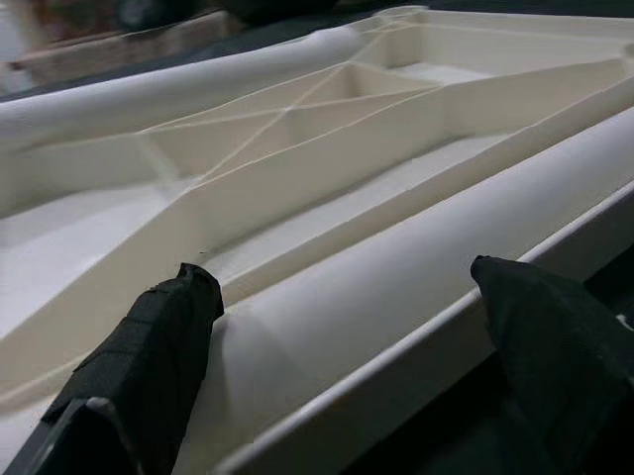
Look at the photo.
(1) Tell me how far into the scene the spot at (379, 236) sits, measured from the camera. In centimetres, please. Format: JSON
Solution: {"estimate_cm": 11.7}
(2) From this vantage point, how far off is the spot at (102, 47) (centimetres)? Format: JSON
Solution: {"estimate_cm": 88.0}
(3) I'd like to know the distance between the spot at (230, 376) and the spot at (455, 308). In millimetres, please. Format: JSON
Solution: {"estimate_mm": 55}
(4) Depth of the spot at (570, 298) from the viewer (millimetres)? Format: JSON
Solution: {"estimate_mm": 72}
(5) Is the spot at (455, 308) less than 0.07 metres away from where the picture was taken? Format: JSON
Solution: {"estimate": false}
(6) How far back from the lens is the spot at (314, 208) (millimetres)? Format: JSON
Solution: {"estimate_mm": 191}
